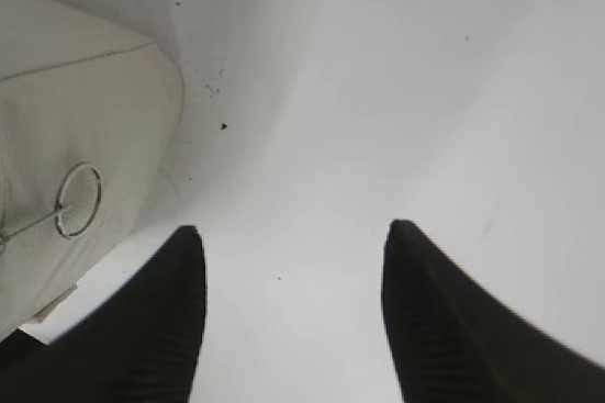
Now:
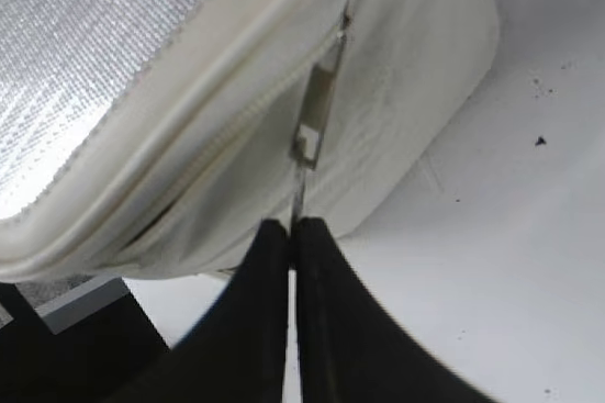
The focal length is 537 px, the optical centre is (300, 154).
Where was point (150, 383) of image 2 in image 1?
on the gripper
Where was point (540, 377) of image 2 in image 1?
[283, 301]
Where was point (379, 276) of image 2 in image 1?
hidden
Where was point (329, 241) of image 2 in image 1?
on the gripper
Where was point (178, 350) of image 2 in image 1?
on the gripper
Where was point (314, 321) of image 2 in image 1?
on the gripper
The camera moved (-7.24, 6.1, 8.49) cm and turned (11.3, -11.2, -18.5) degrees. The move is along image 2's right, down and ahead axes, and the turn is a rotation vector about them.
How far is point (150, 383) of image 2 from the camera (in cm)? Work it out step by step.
In image 1: it moves with the camera, so can't triangulate
Estimated depth ≈ 6.5 cm
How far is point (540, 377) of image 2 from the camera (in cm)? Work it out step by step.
In image 1: (283, 301)
Lens distortion: small
Without the rotation = (283, 301) rotated by (-11.3, 11.2, 18.5) degrees = (322, 425)
Disparity in x = 322 - 540 = -218 px
Pixels from centre = 322 - 300 = 22 px
Depth = (focal length × move right - pixels from centre × move ahead) / disparity = (537 × (-7.24) - 22 × 8.49) / (-218) = (-3887.88 - 186.78) / (-218) = -4074.66 / (-218) = 18.7 cm
